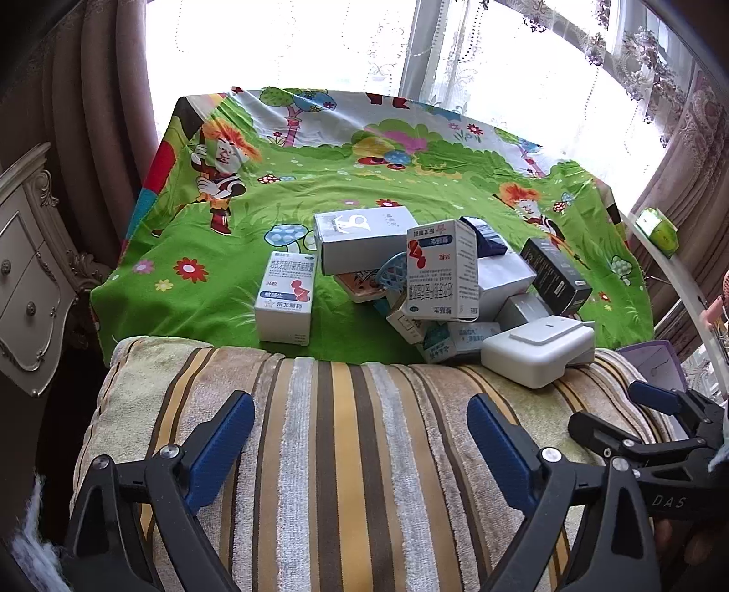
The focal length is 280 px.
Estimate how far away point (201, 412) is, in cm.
10.8
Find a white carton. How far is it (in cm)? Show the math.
Pixel: (287, 286)
Endpoints: (257, 295), (311, 299)
Size in the image = sqrt((311 - 257)^2 + (299 - 295)^2) = 54 px
Physical size ≈ 4.0 cm
Depth = focal length * physical size / size in the image = 280 * 4.0 / 54 = 20.7 cm
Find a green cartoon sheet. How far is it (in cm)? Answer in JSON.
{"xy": [244, 169], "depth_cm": 38.4}
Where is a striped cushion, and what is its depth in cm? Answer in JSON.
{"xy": [360, 482], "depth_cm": 9.5}
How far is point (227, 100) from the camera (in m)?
0.369
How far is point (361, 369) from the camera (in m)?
0.164
